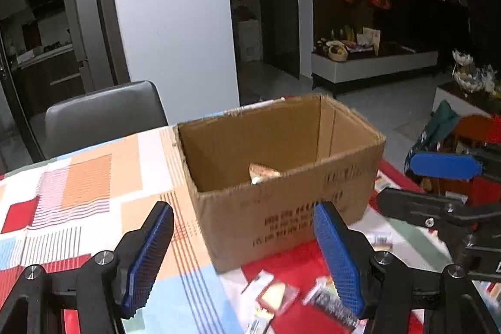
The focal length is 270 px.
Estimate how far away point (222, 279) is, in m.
0.309
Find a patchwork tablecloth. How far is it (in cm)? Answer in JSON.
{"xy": [65, 190], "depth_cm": 47.3}
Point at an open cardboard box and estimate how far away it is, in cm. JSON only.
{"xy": [282, 190], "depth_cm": 26.1}
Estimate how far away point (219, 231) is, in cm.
26.4
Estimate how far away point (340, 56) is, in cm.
216.1
